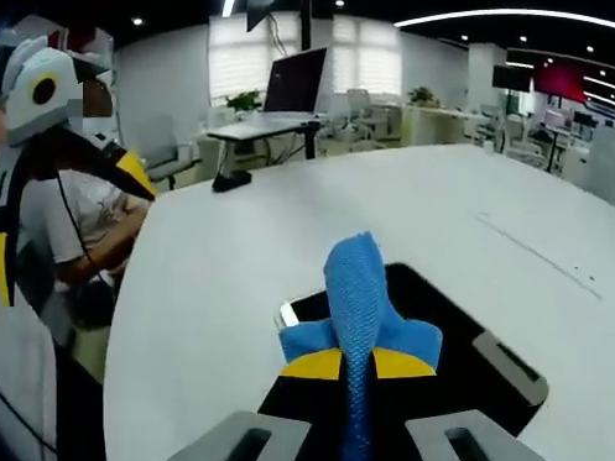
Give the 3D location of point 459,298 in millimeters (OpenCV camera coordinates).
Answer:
(160, 74, 238)

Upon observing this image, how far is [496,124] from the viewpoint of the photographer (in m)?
3.14

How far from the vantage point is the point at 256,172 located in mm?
684

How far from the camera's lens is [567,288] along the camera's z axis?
20.4 cm

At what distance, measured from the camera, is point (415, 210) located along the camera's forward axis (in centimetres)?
42.2

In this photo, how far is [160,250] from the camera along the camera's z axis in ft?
1.25

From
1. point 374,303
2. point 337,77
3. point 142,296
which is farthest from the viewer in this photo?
point 337,77

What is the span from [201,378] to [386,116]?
14.964 feet

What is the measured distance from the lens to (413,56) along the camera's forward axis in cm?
441.8

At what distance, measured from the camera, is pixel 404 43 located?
14.000 ft

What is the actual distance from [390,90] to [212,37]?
12.018 feet

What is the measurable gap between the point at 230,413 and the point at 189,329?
4.21 inches

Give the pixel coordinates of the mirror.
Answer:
(459, 331)

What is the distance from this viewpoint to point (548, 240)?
0.30 meters

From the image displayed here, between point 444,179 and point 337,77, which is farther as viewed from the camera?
point 337,77

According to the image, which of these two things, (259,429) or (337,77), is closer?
(259,429)

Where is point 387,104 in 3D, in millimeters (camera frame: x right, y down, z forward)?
(1316, -2186, 3957)

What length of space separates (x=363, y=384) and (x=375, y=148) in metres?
4.00

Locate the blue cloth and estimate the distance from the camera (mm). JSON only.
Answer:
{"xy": [359, 296], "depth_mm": 120}
